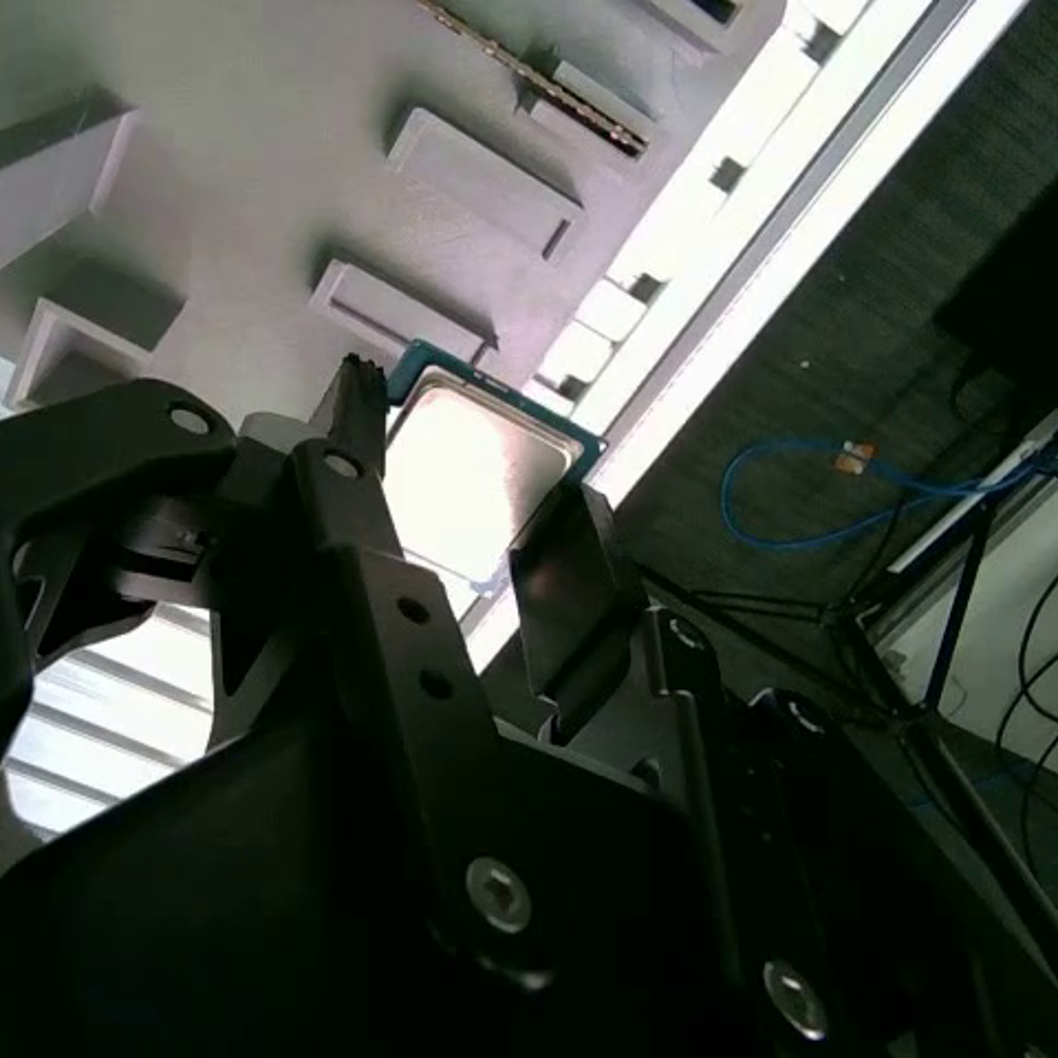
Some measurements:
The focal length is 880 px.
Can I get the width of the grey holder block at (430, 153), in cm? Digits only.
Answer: 1.7
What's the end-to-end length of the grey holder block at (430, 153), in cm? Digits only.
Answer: 5.7
